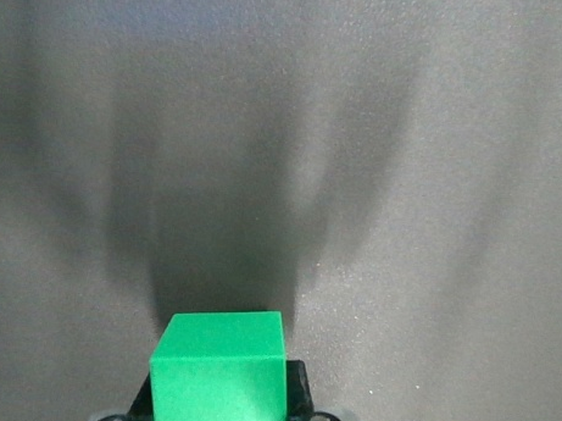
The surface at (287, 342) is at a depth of 7.0 inches.
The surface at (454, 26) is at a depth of 5.7 inches.
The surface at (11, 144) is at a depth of 5.9 inches.
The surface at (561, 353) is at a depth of 7.2 inches.
